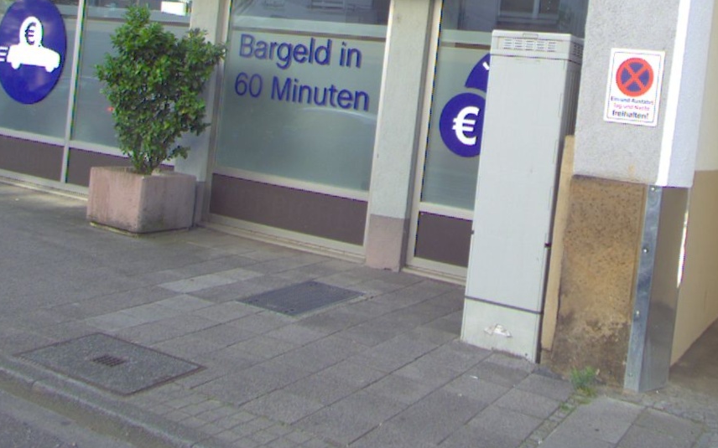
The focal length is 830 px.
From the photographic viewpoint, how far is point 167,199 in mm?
7472

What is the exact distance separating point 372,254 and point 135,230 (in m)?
2.04

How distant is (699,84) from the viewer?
4.50 meters

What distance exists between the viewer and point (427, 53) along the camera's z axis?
674 cm

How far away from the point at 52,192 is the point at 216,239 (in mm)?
2648

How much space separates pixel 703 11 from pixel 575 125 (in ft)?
3.19

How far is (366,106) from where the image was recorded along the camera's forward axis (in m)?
7.14

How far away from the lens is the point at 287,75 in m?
8.18

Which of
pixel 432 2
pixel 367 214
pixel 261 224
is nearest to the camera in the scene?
pixel 432 2

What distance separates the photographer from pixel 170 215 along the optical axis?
24.8ft

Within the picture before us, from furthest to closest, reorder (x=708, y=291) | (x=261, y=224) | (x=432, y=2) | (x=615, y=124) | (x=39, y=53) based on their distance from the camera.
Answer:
(x=39, y=53) → (x=261, y=224) → (x=432, y=2) → (x=708, y=291) → (x=615, y=124)

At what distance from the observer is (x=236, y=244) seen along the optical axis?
299 inches

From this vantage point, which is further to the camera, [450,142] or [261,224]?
[261,224]

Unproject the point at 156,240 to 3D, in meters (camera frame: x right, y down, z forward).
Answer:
(-1.74, 0.12, 7.34)

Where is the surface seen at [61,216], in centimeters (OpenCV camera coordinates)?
(-277, -8, 801)

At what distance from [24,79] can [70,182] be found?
135 centimetres

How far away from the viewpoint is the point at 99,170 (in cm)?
888

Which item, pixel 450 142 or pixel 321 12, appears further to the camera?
pixel 321 12

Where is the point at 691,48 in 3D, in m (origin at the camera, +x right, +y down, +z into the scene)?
(1.82, -0.92, 4.36)

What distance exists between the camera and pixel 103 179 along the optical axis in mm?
7487

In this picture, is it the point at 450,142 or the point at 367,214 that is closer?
the point at 450,142

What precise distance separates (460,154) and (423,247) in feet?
2.65

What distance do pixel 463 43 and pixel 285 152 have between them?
6.53 feet
